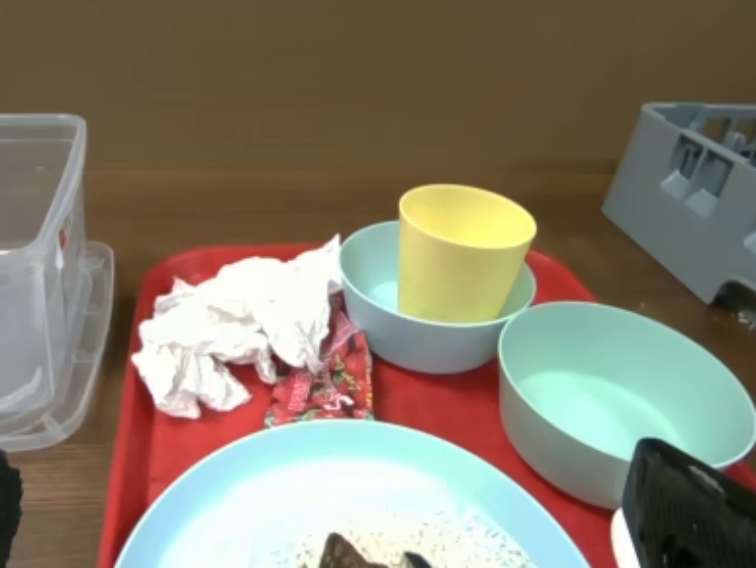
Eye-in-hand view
Operator: Please estimate how far the white napkin @ [253, 314] lies ahead of the gripper tips along its pointing axis. Give it in cm. Round it. Format: JSON
Robot: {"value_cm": 24}
Operator: Please estimate how far the cup @ [467, 281] lies ahead of the gripper tips along its pointing axis. Give it in cm. Round it. Format: JSON
Robot: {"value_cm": 23}
Operator: How much do the fingers need to go left or right to get in line with the cup @ [467, 281], in cm? Round it. Format: JSON Use signs: + is left.
Robot: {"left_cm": -8}
Operator: How big is the sideways gap from the hand to the white napkin @ [253, 314], and which way, in cm? Round it. Format: JSON Positive means left.
Robot: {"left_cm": 4}
